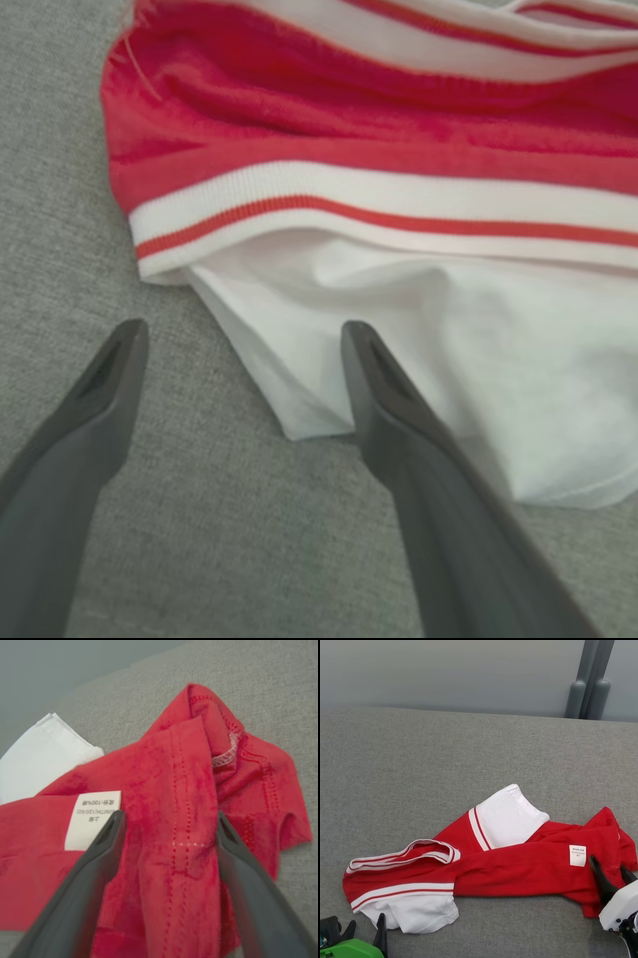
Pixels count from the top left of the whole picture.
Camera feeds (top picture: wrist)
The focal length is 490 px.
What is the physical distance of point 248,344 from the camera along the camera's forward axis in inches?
4.37

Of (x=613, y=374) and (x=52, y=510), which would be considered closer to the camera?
(x=52, y=510)

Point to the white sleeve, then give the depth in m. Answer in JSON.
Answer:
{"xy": [487, 366], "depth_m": 0.103}

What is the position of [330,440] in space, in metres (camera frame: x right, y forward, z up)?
(0.003, 0.121, -0.030)

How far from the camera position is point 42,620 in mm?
59

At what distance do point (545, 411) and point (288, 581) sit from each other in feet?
0.221

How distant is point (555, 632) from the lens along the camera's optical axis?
0.190 feet

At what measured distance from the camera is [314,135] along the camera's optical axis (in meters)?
0.121

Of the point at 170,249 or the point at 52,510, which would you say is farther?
the point at 170,249

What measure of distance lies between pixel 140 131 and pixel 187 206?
22 millimetres

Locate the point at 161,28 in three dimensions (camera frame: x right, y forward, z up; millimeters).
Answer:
(-35, 101, 65)

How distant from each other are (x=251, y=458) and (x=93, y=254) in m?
0.063

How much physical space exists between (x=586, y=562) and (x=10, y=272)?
6.40 inches

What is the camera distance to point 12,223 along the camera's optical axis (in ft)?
0.352

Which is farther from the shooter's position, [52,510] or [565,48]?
[565,48]

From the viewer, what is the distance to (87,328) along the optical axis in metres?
0.108

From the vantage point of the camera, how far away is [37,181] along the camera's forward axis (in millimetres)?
112

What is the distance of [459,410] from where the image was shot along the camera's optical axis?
0.107 metres
